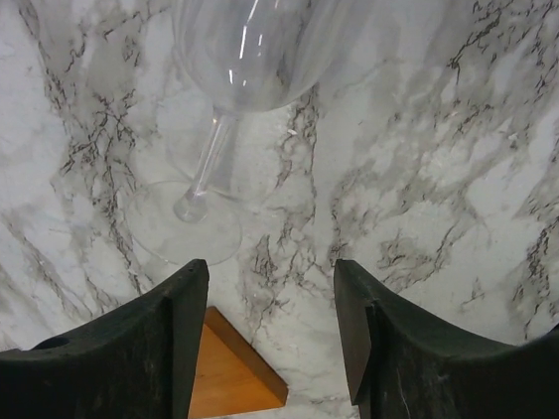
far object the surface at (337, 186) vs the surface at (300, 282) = surface at (300, 282)
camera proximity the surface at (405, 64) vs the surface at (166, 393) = surface at (166, 393)
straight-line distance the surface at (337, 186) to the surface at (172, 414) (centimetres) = 16
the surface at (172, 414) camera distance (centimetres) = 10
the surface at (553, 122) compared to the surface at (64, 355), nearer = surface at (64, 355)
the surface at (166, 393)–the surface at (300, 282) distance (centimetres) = 20
